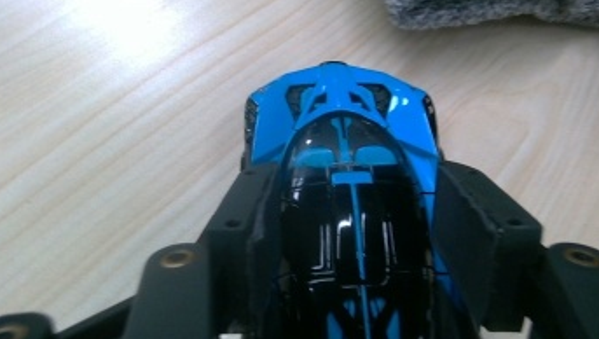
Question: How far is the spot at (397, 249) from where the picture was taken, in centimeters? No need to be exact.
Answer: 9

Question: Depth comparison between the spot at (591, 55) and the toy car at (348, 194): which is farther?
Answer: spot at (591, 55)

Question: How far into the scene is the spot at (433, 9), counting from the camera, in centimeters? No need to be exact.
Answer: 17

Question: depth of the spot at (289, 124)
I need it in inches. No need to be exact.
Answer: 4

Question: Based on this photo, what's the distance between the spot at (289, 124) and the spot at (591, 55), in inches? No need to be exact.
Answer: 7

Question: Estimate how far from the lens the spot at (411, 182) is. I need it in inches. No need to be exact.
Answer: 4

